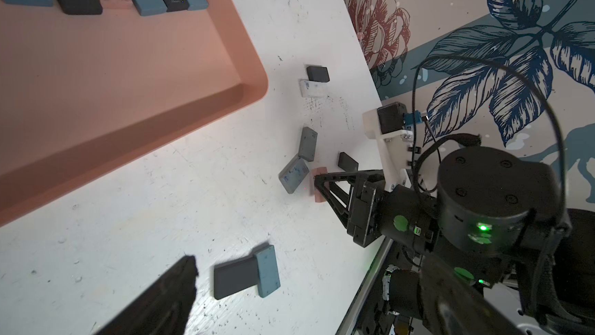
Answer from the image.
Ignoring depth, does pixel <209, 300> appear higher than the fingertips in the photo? No.
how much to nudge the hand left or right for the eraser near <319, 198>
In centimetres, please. 1.8 cm to the right, more or less.
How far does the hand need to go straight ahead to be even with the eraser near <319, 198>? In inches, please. Approximately 7.7 in.
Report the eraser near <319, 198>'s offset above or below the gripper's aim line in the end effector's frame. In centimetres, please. Shift 14.0 cm down.
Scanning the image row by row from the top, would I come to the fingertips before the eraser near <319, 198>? No.
